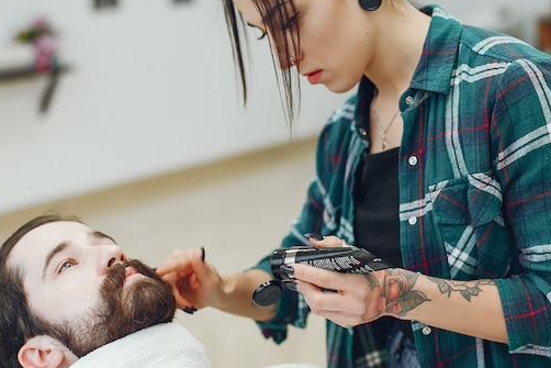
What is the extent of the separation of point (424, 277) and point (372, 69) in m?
0.44

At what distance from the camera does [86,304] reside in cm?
153

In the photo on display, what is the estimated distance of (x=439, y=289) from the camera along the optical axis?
4.42ft

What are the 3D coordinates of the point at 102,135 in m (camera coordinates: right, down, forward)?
(-1.17, -0.33, 5.39)

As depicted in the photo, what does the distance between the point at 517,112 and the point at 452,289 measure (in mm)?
312

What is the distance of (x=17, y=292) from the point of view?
156cm

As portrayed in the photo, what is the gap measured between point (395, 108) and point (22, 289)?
819mm

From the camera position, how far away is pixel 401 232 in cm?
149

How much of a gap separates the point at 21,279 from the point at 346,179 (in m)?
0.69

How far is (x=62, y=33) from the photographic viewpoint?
5.10 metres

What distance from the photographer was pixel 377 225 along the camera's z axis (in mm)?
1589

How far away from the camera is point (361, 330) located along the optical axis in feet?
5.54

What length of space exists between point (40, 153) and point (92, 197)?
487 mm

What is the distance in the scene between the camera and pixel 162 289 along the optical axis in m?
1.54

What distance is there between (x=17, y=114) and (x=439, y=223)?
161 inches

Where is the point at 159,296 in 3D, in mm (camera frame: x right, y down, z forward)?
(-221, 214, 1523)

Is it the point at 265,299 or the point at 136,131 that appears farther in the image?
the point at 136,131

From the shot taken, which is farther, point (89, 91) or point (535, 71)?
point (89, 91)

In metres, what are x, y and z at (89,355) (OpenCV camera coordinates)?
(-0.33, 0.30, 1.42)

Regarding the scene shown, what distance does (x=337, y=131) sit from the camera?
1.74 meters

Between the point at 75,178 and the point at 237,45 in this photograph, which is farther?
the point at 75,178
